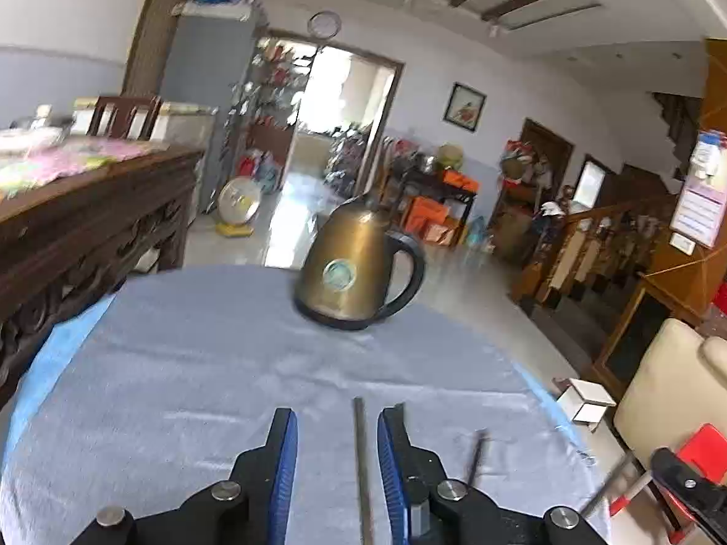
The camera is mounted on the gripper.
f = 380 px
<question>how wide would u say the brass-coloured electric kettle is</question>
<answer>Roughly 21.2 centimetres.</answer>
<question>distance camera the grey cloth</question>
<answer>Roughly 44.7 centimetres.</answer>
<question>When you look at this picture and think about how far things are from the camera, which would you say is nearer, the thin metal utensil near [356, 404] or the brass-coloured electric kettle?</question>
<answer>I'd say the thin metal utensil.</answer>
